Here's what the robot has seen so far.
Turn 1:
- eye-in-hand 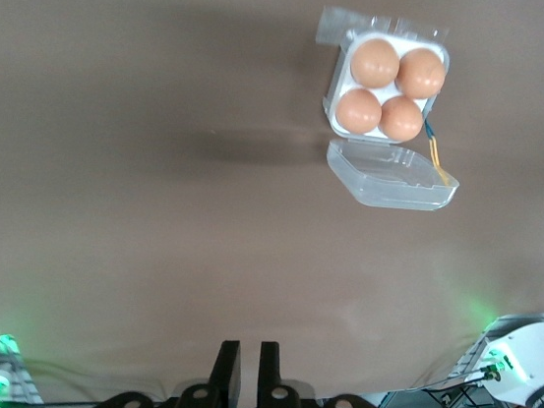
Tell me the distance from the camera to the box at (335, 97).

37 centimeters

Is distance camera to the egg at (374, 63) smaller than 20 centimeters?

nope

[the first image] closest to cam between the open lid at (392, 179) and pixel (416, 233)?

the open lid at (392, 179)

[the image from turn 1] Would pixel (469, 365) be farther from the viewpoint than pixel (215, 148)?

yep

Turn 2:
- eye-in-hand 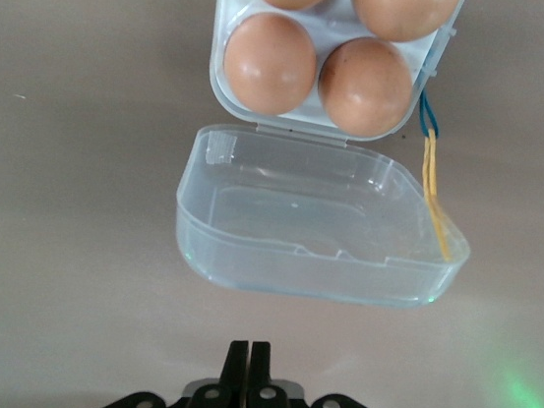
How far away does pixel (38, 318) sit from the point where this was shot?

34 centimeters

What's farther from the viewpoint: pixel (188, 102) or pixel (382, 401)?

pixel (382, 401)

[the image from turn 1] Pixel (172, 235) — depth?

47 centimeters

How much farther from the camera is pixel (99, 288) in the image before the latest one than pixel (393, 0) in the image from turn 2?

35 centimeters

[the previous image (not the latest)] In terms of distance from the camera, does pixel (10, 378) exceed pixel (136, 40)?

yep

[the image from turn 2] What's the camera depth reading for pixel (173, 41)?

21 centimeters

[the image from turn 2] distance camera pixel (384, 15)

15 centimeters

